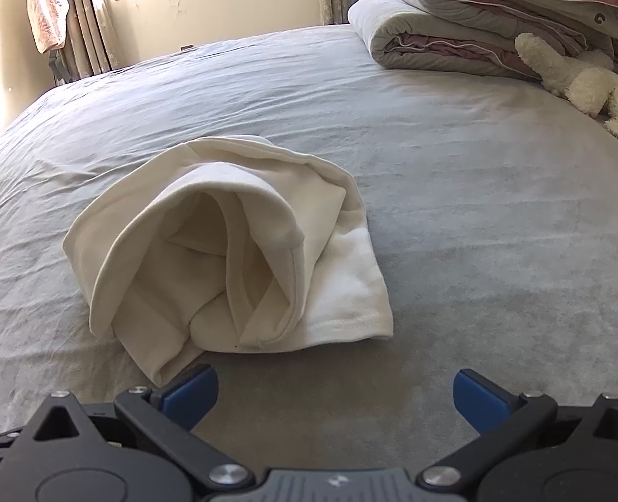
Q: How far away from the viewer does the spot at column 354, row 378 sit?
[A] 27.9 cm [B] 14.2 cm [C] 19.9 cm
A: C
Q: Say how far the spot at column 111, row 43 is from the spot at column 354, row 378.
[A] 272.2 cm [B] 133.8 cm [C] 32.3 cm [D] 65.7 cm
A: A
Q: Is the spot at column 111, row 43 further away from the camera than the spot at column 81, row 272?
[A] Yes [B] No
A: A
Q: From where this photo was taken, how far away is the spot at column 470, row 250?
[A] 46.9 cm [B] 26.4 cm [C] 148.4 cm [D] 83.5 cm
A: B
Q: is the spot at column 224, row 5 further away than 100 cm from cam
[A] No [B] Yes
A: B
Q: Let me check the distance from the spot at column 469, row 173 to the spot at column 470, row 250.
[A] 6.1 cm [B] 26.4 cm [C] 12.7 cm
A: C
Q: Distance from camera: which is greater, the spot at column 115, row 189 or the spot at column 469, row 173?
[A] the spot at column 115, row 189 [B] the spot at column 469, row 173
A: B
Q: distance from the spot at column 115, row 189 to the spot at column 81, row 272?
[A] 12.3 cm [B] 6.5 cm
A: B
